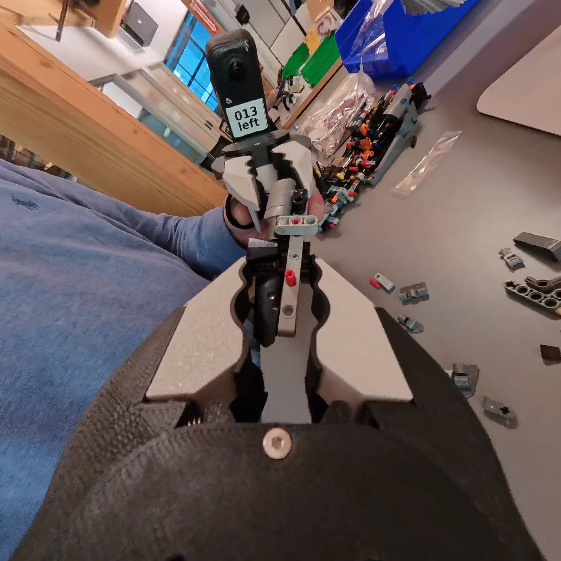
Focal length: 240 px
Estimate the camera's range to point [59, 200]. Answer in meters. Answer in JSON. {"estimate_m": 0.307}
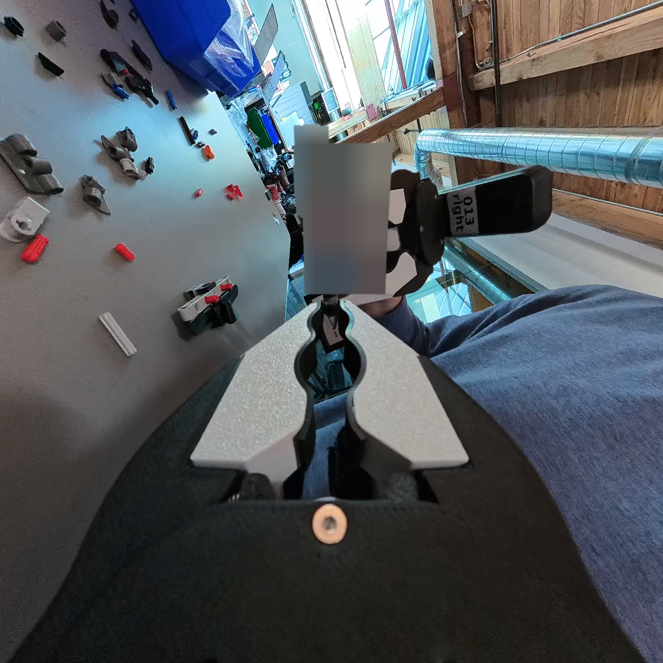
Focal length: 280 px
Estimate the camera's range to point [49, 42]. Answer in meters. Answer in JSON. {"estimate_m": 0.176}
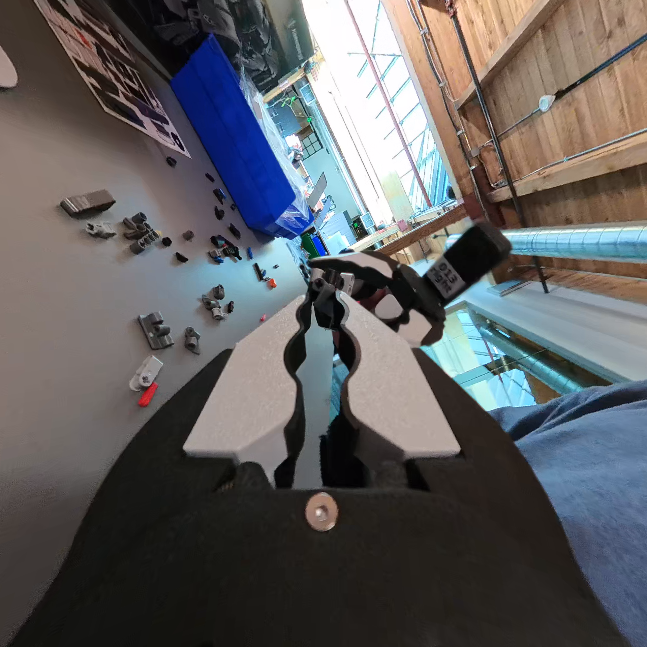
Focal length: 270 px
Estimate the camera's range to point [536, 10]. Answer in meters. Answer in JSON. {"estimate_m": 2.062}
